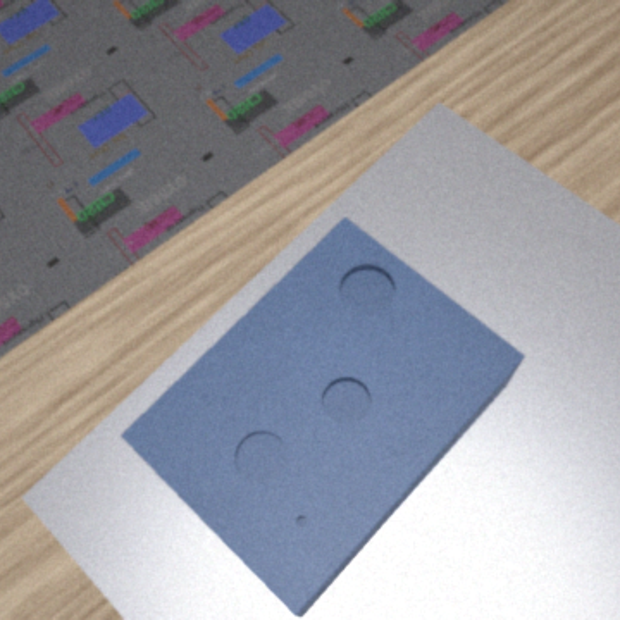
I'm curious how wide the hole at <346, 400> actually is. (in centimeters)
2.5
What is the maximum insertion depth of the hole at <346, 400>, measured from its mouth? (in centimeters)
0.7
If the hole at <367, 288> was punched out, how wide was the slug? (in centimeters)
3.1
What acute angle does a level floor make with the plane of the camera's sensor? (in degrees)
23
